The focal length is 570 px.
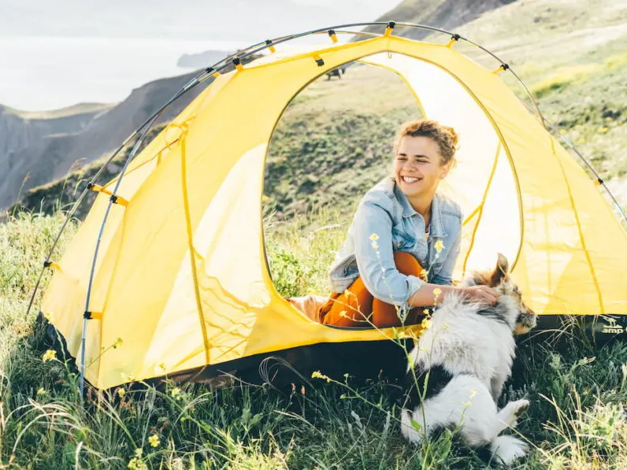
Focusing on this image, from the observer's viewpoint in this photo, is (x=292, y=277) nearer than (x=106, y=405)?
No

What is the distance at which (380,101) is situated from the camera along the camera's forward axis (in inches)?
1105

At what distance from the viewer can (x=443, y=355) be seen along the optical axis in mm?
2617

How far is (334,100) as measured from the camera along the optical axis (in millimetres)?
30617

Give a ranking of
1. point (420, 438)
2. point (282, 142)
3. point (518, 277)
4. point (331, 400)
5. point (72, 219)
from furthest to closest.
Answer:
point (282, 142) > point (72, 219) > point (518, 277) > point (331, 400) > point (420, 438)

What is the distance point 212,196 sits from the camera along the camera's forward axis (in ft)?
11.1

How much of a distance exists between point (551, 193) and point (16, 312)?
12.1ft

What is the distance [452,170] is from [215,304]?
244 centimetres

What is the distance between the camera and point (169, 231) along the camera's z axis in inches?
128

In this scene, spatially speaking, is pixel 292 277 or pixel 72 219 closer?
pixel 292 277

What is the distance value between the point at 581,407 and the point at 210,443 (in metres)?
1.87

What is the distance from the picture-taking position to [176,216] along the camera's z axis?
327 cm

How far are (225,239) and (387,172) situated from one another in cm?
1352

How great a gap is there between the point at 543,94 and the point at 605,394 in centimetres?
1897

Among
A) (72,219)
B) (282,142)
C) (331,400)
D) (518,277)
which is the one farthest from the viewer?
(282,142)

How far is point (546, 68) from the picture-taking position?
23.5 meters

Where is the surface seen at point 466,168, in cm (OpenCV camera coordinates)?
(126, -54, 472)

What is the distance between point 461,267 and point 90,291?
2.82 metres

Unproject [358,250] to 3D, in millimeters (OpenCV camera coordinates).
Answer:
(241, 84, 3058)

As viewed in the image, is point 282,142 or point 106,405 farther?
point 282,142

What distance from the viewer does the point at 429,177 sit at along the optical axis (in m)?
3.28

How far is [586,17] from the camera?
35.0m

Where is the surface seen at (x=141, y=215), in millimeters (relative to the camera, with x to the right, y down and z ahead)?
(-970, -111, 3226)
